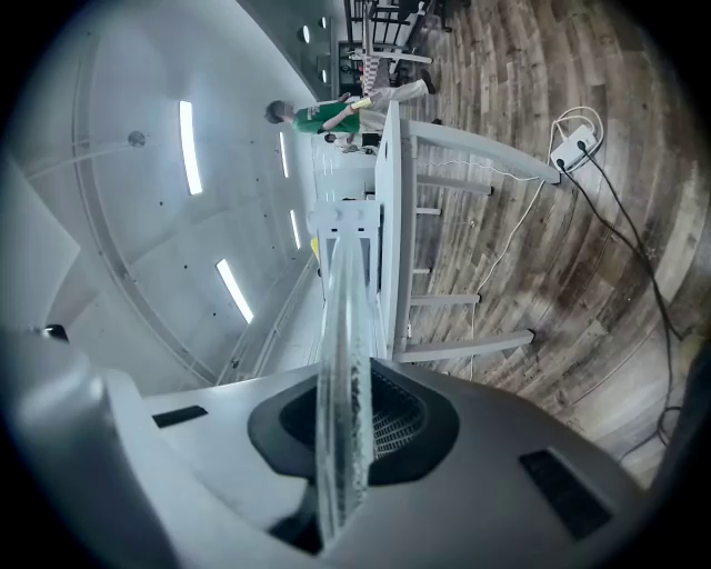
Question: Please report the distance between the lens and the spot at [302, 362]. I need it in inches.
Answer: Roughly 127.7 inches.

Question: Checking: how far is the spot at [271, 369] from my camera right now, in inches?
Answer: Roughly 120.1 inches.

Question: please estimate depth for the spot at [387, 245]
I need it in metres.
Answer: Roughly 0.523 metres.

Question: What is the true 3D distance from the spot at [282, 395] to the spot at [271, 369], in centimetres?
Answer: Roughly 391.8 centimetres.

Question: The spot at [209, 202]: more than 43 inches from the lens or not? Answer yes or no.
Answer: Yes.

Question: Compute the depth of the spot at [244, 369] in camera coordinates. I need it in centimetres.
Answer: Roughly 270.9 centimetres.

